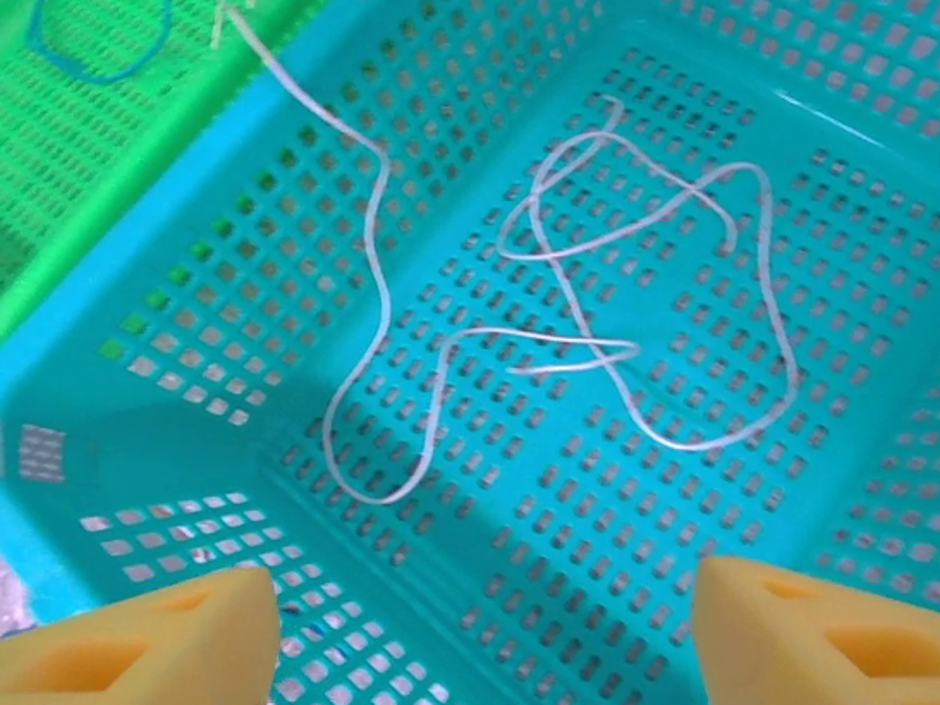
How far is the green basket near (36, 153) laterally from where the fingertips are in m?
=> 0.229 m to the left
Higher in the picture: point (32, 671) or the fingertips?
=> the fingertips
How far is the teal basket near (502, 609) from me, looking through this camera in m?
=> 0.252 m
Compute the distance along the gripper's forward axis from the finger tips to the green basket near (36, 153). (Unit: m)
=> 0.286 m
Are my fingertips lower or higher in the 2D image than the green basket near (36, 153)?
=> lower
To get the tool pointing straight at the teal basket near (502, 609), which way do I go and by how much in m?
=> 0.009 m to the right, 0.128 m down
